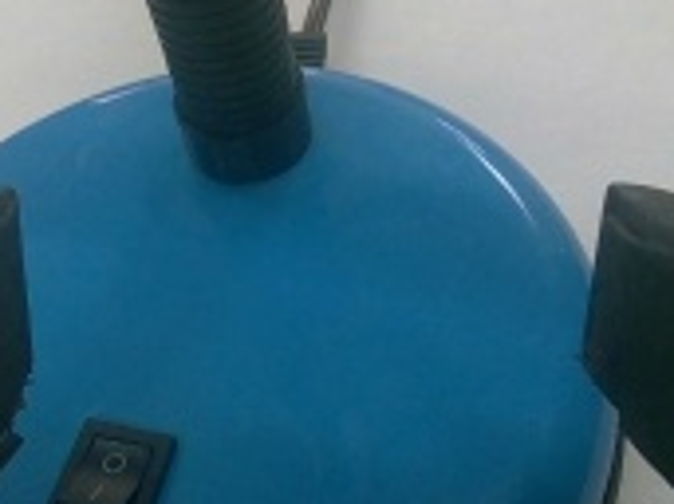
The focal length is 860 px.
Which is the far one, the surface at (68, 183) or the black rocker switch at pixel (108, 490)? The surface at (68, 183)
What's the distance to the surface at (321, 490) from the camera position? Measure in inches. Roughly 4.7 in
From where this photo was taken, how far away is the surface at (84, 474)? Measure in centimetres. Roughly 11.9 cm
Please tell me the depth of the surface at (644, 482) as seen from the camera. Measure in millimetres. Roughly 143 mm
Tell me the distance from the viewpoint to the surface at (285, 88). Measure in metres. Roughly 0.150 m
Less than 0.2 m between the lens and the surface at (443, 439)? Yes
